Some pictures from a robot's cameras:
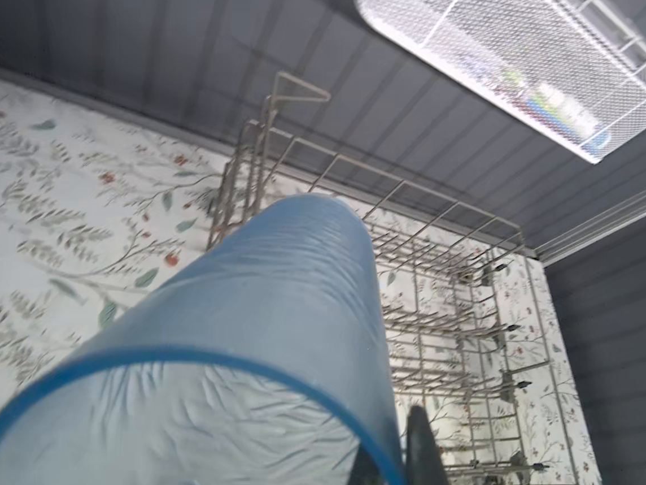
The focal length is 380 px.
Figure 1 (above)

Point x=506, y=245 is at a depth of eighty-eight centimetres.
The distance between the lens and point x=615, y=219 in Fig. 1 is seventy-seven centimetres.
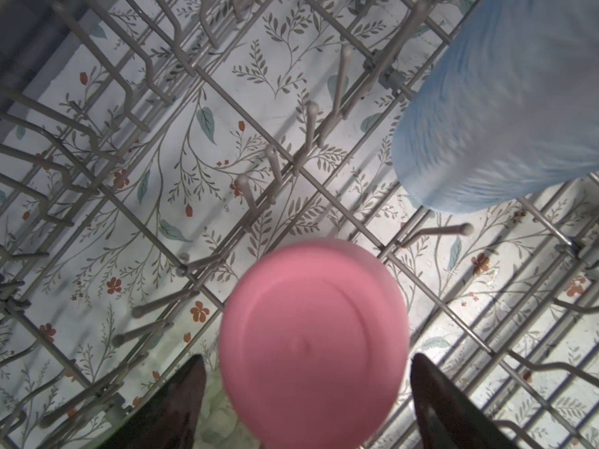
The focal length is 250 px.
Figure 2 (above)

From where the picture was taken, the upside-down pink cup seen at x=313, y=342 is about seven centimetres away.
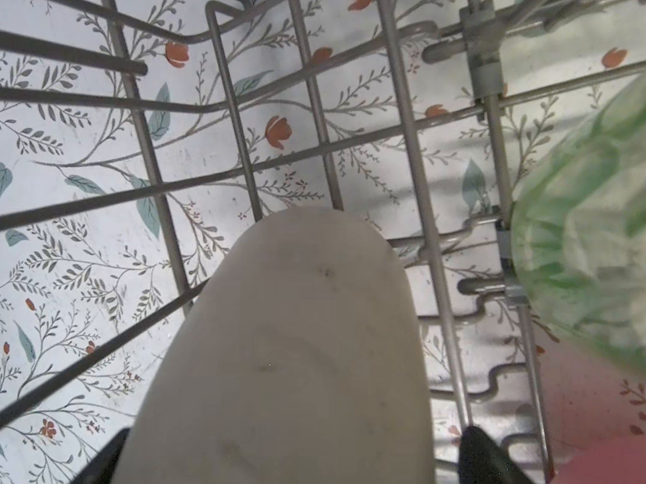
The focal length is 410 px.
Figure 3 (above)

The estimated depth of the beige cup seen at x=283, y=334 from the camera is eight centimetres.
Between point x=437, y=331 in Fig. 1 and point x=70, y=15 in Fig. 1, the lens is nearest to point x=70, y=15 in Fig. 1.
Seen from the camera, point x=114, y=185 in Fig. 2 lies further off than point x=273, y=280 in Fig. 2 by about fifteen centimetres.
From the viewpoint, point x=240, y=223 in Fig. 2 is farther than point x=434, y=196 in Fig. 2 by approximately seven centimetres.
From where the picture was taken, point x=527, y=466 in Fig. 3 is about twenty-one centimetres away.
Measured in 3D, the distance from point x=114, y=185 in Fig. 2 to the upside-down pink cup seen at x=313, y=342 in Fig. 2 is twenty-four centimetres.
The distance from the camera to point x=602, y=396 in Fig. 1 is seventy-five centimetres.
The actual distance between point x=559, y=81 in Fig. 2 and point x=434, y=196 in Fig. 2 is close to nine centimetres.
